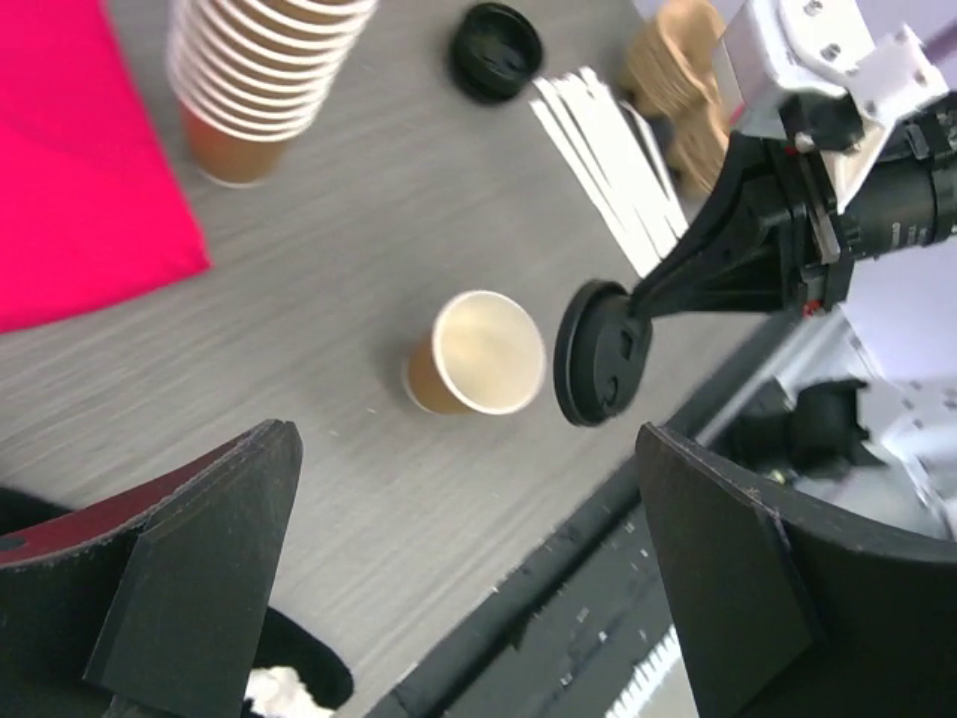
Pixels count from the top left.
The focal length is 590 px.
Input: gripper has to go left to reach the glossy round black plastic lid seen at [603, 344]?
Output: No.
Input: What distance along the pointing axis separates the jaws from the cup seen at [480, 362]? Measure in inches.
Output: 7.8 in.
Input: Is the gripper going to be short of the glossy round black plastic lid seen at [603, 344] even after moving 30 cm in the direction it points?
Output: No.
